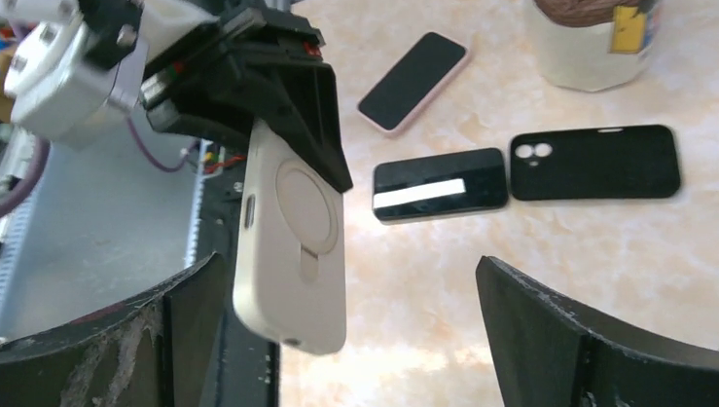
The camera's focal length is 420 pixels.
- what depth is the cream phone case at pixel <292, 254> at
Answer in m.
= 0.205
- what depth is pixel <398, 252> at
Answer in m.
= 0.459
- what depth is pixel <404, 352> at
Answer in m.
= 0.413
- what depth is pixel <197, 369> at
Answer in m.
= 0.120
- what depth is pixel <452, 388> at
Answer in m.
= 0.385
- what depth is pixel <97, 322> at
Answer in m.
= 0.087
